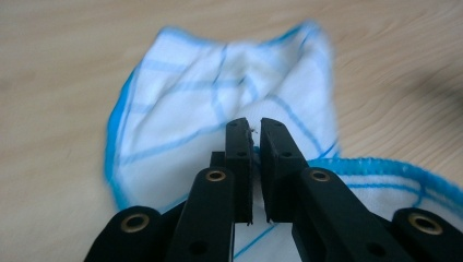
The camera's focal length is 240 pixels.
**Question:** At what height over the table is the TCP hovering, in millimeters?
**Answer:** 56

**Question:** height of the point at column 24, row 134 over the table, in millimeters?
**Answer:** 0

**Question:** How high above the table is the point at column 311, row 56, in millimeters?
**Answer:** 17

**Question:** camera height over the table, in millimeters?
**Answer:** 152

